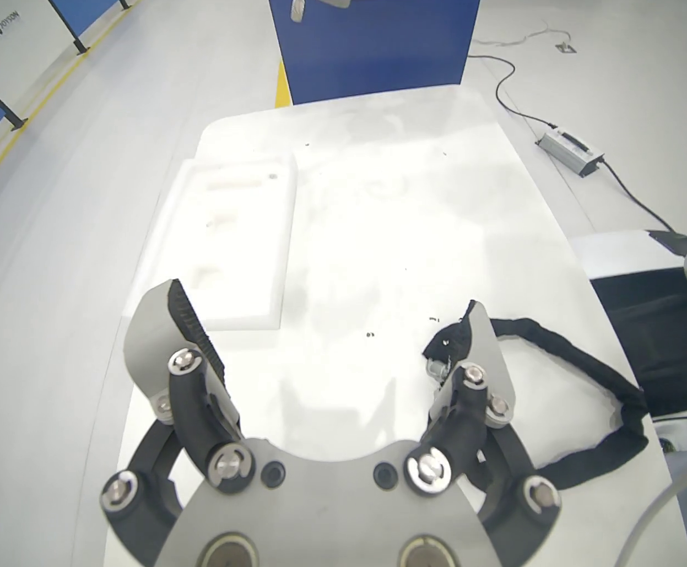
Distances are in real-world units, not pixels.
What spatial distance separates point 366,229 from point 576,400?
12.79 inches

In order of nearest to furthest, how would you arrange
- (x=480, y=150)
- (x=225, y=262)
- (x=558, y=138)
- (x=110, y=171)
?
(x=225, y=262) → (x=480, y=150) → (x=558, y=138) → (x=110, y=171)

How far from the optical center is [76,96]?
2.052 m

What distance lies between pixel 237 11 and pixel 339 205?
3544 mm

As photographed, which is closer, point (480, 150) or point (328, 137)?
point (480, 150)

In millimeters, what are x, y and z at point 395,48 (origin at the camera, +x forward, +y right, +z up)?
(544, 110, 493)

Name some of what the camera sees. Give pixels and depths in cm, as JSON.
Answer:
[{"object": "blue panel", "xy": [376, 42], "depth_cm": 53.3}, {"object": "power brick", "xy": [571, 155], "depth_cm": 120.0}, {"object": "closure", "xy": [437, 368], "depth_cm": 28.6}]

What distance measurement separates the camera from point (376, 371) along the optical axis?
0.997 feet

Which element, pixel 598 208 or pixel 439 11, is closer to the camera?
pixel 439 11

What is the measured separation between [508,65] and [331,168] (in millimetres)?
2008

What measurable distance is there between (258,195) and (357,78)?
0.415 meters

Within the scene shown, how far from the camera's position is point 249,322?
1.019 ft

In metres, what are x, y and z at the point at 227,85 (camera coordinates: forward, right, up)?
(1.837, -0.835, 1.434)

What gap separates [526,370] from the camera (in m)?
0.292

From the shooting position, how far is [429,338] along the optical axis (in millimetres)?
317

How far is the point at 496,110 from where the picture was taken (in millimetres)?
1460

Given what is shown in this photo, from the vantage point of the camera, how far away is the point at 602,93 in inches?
58.33

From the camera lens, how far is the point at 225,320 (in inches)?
12.13
